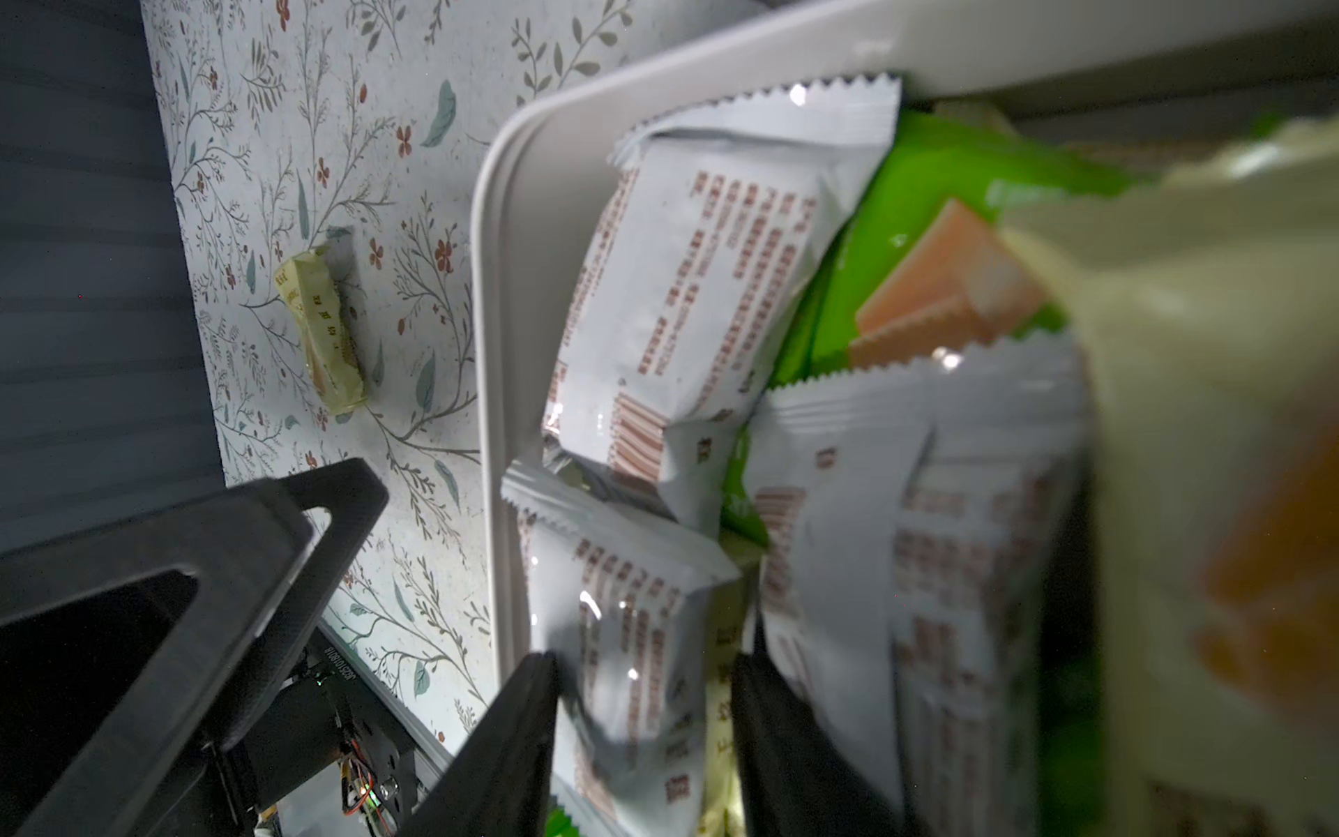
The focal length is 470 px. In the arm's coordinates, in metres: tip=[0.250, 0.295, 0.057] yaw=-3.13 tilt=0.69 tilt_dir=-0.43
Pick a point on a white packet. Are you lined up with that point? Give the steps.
White packet: pixel (623, 637)
Going straight down, the gripper lands at: (651, 677)
Offset right in the picture ≈ 0.005 m (as if seen from straight overhead; perspective puts the point's pixel left of the landing spot)
Offset up in the picture ≈ 0.020 m
Picture right, in the arm's axes = (cos(yaw), sin(yaw)) = (cos(-3.13), sin(-3.13)) = (-1.000, -0.012)
Picture up, in the arm's axes = (-sin(yaw), cos(yaw)) = (0.012, -1.000)
Move = offset right × picture right + offset up × picture up = 0.005 × (-1.000, -0.012) + 0.020 × (0.012, -1.000) = (-0.005, -0.020) m
New position = tip + move = (0.250, 0.295) + (-0.005, -0.020) = (0.245, 0.275) m
Length of the move = √((-0.005)² + (-0.020)²) = 0.021 m
Lined up (within 0.02 m)? 0.021 ≥ 0.02, so no
